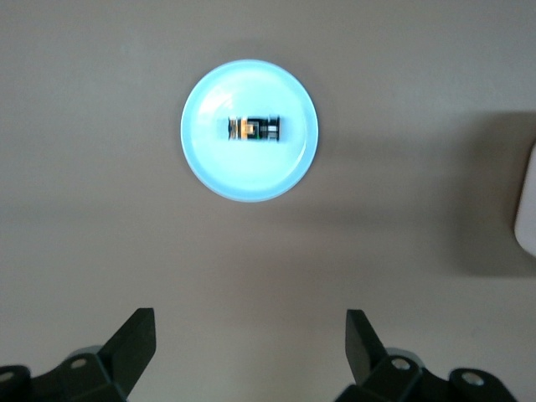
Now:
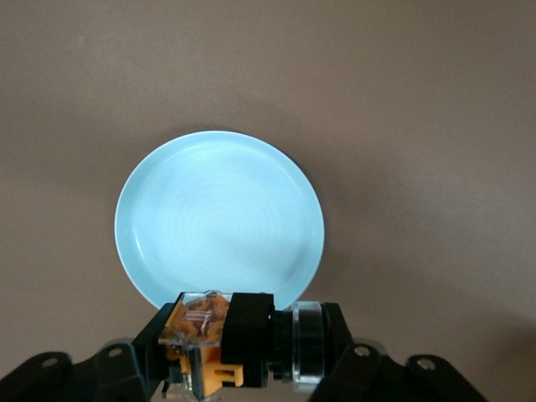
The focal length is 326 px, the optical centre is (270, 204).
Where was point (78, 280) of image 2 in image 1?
[177, 205]
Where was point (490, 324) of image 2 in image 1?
[458, 123]
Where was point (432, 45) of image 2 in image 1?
out of view
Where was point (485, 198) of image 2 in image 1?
[412, 35]
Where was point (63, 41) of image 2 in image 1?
[113, 56]
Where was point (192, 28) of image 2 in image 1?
[182, 12]
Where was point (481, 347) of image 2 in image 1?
[460, 142]
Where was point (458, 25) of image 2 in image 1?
out of view
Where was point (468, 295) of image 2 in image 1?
[433, 108]
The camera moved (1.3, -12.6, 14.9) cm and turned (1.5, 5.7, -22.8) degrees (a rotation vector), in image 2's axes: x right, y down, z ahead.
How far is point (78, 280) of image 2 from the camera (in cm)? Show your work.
Same point in image 1: (177, 205)
Lens distortion: small
Corrected for the turn = (177, 205) rotated by (-1.5, -5.7, 22.8) degrees = (147, 170)
Parallax in y = 170 − 280 = -110 px
Pixels from centre = 170 − 204 = -34 px
Depth = (focal length × move down − pixels from centre × move ahead) ÷ parallax = (326 × (-12.6) − (-34) × 14.9) ÷ (-110) = (-4107.6 − (-506.6)) ÷ (-110) = -3601 ÷ (-110) = 32.7 cm
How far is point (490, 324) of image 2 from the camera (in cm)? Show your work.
Same point in image 1: (458, 123)
Lens distortion: small
Corrected for the turn = (458, 123) rotated by (-1.5, -5.7, 22.8) degrees = (431, 204)
Parallax in y = 204 − 324 = -120 px
Pixels from centre = 204 − 204 = 0 px
Depth = (focal length × move down − pixels from centre × move ahead) ÷ parallax = (326 × (-12.6) − 0 × 14.9) ÷ (-120) = (-4107.6 − 0) ÷ (-120) = -4107.6 ÷ (-120) = 34.2 cm
